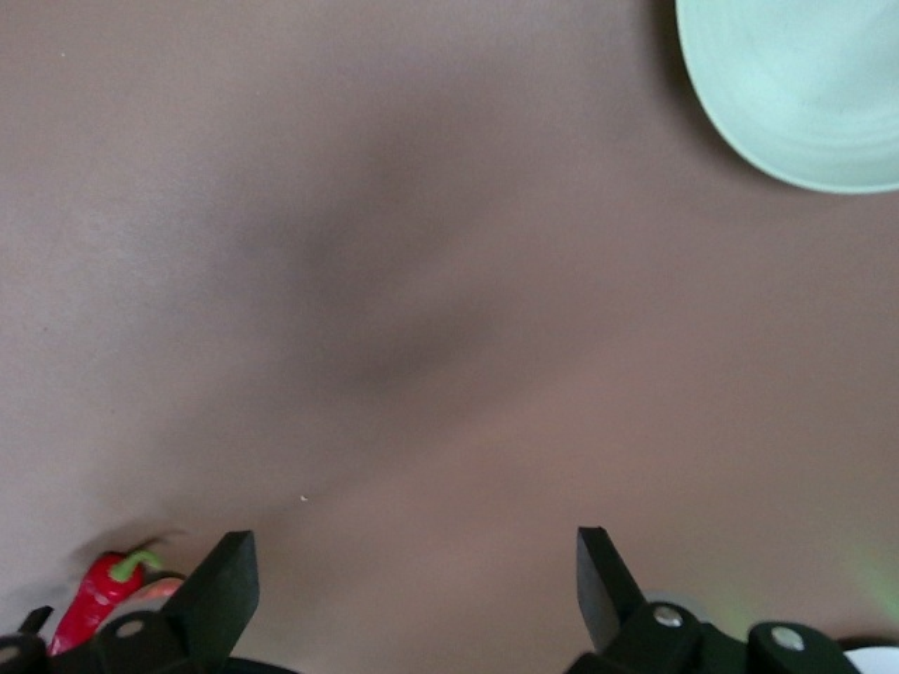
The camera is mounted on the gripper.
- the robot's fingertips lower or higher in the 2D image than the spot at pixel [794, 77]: lower
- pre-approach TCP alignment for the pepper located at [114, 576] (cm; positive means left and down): 26.7, 16.9
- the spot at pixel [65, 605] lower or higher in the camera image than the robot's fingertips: lower
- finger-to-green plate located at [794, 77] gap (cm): 28.4
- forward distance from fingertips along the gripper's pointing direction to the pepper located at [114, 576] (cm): 26.7
